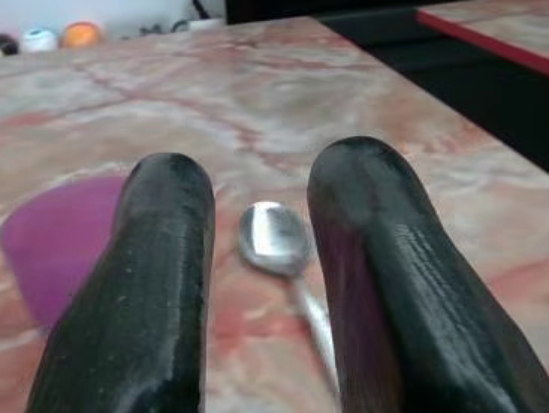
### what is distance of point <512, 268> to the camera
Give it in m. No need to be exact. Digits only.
0.35

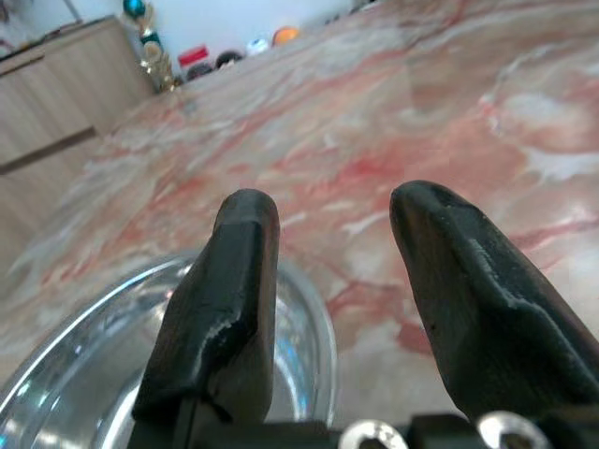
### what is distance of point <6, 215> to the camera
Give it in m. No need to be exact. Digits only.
0.93

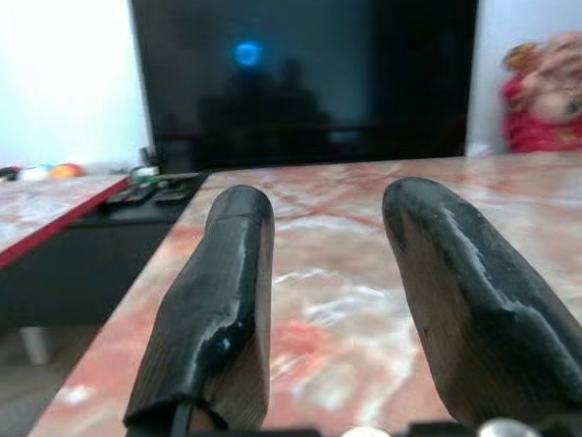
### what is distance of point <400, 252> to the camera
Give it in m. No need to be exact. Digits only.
0.09

